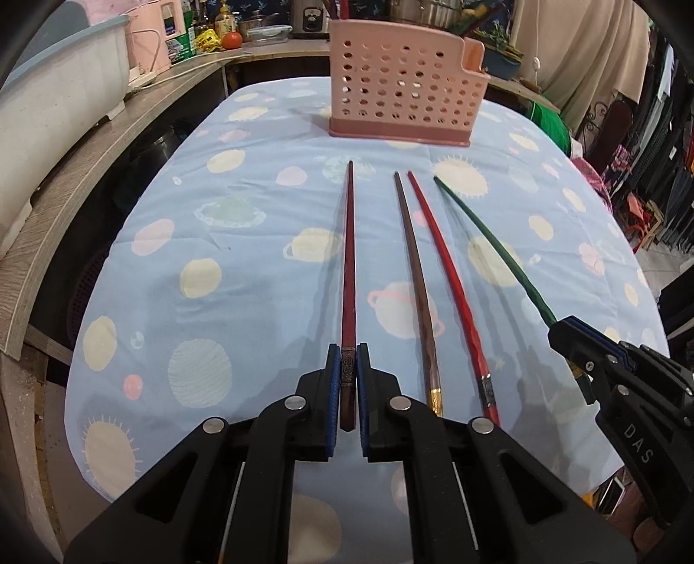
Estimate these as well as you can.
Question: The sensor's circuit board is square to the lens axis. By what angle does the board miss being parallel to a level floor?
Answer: roughly 31 deg

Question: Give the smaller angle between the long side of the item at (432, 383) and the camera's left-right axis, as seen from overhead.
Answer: roughly 86 deg

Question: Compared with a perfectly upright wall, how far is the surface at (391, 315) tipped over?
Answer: roughly 90 deg

